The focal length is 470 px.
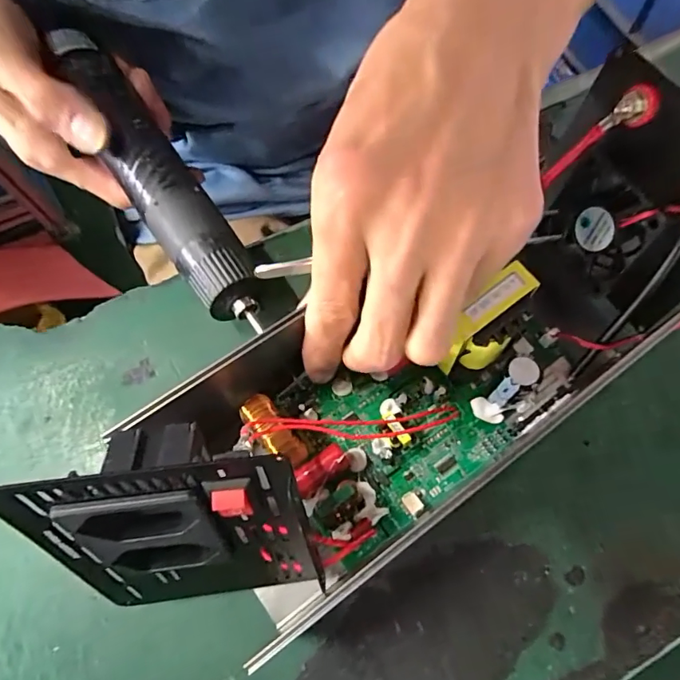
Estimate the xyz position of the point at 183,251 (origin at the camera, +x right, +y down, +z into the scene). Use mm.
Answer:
(-74, -41, 245)

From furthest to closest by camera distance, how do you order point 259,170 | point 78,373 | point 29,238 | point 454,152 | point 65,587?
1. point 29,238
2. point 259,170
3. point 78,373
4. point 65,587
5. point 454,152

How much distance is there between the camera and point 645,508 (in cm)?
20.6

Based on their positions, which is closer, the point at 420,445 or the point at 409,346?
the point at 409,346

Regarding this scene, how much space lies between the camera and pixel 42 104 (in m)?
0.246

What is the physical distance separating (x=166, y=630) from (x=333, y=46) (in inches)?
13.27

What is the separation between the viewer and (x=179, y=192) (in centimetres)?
24.8

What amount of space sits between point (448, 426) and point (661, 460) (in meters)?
0.112

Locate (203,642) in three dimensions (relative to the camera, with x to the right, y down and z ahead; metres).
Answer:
(-0.059, 0.134, 0.199)

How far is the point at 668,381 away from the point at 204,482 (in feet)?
0.767

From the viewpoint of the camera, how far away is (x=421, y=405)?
0.745 ft

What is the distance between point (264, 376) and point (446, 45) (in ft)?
0.486

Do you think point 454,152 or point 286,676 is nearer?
point 454,152

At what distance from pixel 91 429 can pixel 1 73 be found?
166 millimetres

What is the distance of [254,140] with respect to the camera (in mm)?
374

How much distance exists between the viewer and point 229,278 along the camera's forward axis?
9.31 inches

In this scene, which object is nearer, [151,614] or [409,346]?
[409,346]

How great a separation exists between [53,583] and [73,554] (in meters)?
0.070

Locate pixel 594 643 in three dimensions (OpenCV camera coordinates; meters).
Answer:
(0.115, 0.137, 0.186)

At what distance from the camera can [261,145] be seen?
379 millimetres

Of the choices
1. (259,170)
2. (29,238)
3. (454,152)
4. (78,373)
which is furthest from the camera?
(29,238)

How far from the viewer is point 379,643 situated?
19.4 centimetres

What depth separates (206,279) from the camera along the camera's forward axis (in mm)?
237
